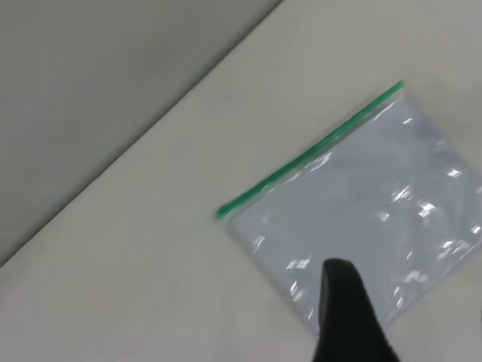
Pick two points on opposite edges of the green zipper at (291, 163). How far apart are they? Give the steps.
Actual size ~ 29.7 cm
Endpoints: (215, 217), (404, 85)
Size in pixels = sqrt((404 - 215)**2 + (217 - 85)**2) = 231 px
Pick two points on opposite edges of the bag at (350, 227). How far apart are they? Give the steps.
Actual size ~ 28.0 cm
Endpoints: (279, 287), (449, 145)
Size in pixels = sqrt((449 - 279)**2 + (287 - 145)**2) = 222 px
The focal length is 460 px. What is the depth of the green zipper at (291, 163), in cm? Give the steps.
Depth = focal length * actual size / size in pixels = 460 * 29.7 / 231 = 59.1 cm
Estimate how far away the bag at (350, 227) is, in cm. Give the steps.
Depth = focal length * actual size / size in pixels = 460 * 28.0 / 222 = 58.0 cm
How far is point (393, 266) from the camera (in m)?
0.578
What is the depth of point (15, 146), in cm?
43.2
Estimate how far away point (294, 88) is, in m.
0.609
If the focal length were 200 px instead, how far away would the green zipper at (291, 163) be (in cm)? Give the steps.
Depth = focal length * actual size / size in pixels = 200 * 29.7 / 231 = 25.7 cm
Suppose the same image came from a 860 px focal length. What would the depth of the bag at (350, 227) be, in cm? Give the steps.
Depth = focal length * actual size / size in pixels = 860 * 28.0 / 222 = 108.5 cm
